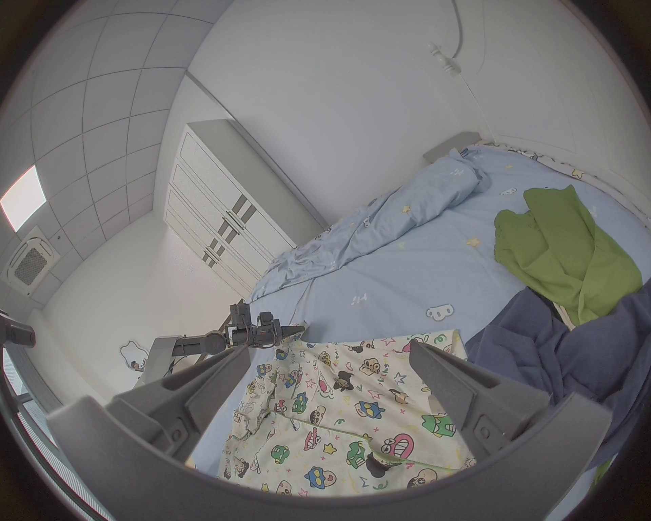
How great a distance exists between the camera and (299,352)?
443mm

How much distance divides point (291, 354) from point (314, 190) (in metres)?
1.545

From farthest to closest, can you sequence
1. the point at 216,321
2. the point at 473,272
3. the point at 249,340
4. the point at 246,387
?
the point at 216,321, the point at 246,387, the point at 249,340, the point at 473,272

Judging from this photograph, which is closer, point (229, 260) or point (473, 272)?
point (473, 272)

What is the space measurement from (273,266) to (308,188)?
872 millimetres

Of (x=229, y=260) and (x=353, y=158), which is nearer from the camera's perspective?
(x=353, y=158)

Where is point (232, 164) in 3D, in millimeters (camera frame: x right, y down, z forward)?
(-781, -807, 1263)

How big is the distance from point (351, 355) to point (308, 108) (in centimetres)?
171.3

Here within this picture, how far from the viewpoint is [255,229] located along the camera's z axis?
4.997ft

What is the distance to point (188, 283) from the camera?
2.341 meters

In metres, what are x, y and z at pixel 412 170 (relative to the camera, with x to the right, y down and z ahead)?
(0.726, -0.747, 1.265)

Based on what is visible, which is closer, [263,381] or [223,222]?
[263,381]

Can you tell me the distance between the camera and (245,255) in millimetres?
1807

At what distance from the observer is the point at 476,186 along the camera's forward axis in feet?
1.369

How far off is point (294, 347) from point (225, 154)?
158.6cm

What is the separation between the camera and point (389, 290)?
0.429 meters

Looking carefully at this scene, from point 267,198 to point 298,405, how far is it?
1.485 meters

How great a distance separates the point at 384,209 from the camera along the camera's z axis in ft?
2.216

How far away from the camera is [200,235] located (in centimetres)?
184.2

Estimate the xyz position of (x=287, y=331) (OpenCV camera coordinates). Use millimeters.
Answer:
(-107, 198, 469)

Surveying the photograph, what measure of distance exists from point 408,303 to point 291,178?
1662 mm

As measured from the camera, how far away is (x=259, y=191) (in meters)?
1.403

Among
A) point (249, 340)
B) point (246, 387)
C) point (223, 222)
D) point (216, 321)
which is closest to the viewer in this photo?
point (249, 340)
